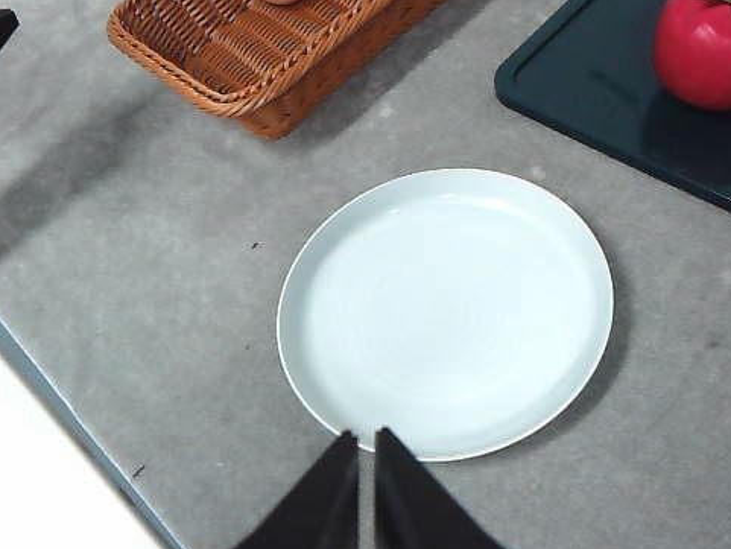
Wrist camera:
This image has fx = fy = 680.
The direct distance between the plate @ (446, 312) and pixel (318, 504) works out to 301 mm.
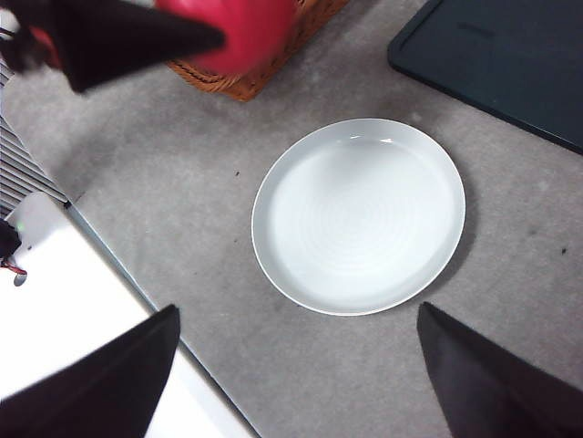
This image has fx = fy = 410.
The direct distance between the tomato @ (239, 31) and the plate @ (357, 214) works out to 189 mm.
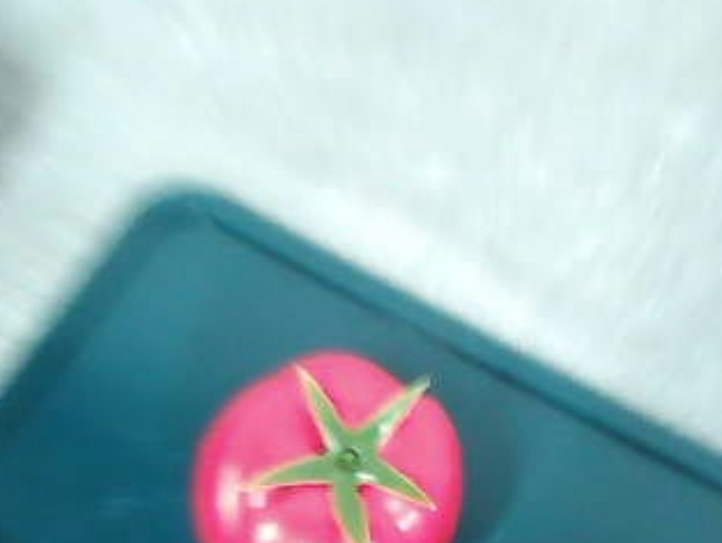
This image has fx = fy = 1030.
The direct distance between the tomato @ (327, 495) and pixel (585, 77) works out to 235 mm.
